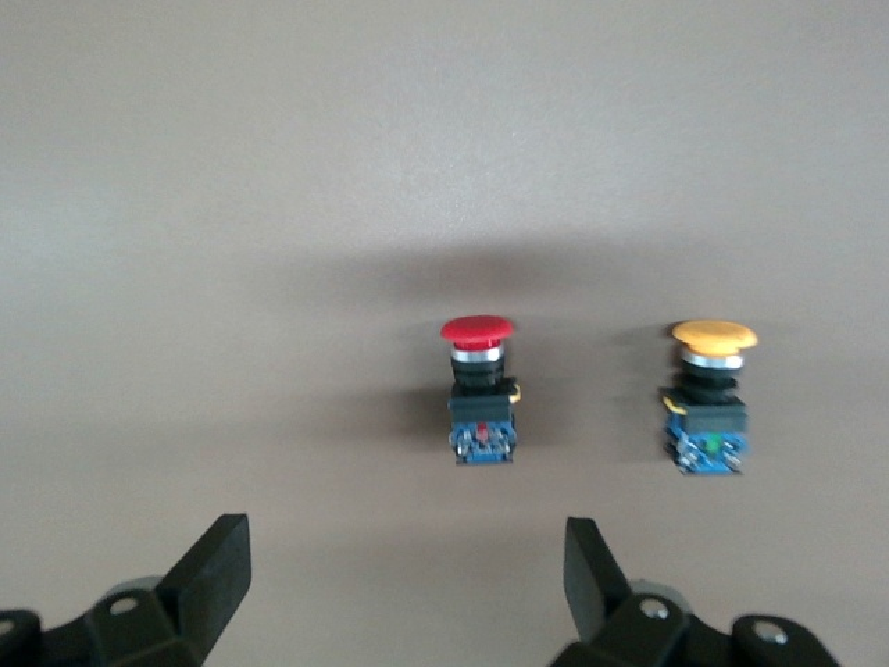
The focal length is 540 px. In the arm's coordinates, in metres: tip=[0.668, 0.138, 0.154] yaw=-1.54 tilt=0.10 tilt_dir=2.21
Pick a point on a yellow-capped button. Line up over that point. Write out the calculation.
Yellow-capped button: pixel (711, 396)
Spot straight below the gripper: (446, 402)
Gap right in the picture ≈ 0.141 m
Gap up in the picture ≈ 0.005 m
Picture right, in the arm's axes = (cos(yaw), sin(yaw)) = (cos(-1.54), sin(-1.54)) = (0.031, -1.000)
Picture up, in the arm's axes = (-sin(yaw), cos(yaw)) = (1.000, 0.031)
Move = gap right × picture right + gap up × picture up = 0.141 × (0.031, -1.000) + 0.005 × (1.000, 0.031) = (0.009, -0.141) m
New position = tip + move = (0.668, 0.138) + (0.009, -0.141) = (0.677, -0.003) m
Length of the move = √(0.009² + (-0.141)²) = 0.141 m
Lined up before moving (within 0.02 m)? 0.141 ≥ 0.02, so no
